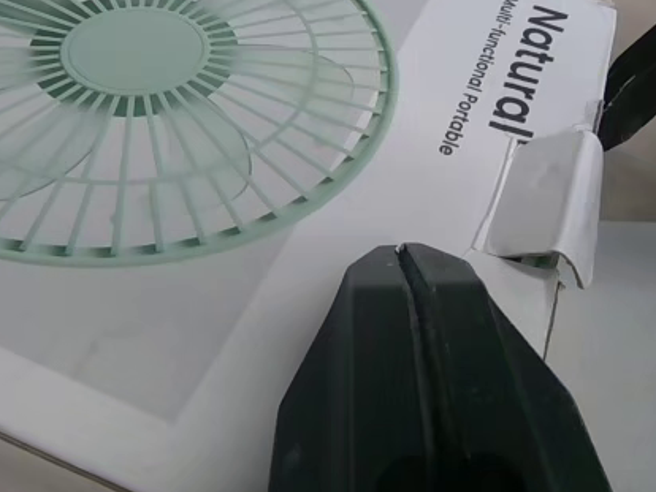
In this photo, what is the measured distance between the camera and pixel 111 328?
0.094 metres

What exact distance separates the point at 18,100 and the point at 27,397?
6.0cm

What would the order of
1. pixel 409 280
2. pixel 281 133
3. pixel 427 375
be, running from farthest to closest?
pixel 281 133 → pixel 409 280 → pixel 427 375

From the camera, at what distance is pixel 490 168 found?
0.119 meters

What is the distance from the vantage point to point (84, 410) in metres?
0.087

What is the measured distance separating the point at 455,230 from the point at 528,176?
0.019 meters

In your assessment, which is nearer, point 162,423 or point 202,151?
point 162,423

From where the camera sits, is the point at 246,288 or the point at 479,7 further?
the point at 479,7

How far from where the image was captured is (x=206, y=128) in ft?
0.387

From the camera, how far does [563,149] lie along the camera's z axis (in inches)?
4.58

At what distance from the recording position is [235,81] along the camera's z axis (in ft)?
0.414

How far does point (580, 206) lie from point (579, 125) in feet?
0.092

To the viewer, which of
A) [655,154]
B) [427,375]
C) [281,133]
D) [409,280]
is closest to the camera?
[427,375]

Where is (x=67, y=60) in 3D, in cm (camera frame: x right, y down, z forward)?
(-5.2, -3.7, 12.6)

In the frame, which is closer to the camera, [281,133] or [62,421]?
[62,421]

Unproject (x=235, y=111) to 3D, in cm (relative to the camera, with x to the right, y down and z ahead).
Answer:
(-1.8, -2.6, 12.1)

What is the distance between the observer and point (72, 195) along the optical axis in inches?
4.22

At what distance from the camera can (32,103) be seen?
0.118 m

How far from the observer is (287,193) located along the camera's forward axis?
111 millimetres

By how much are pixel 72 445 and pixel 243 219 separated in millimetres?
43

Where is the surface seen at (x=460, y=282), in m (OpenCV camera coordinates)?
(0.018, 0.005, 0.082)
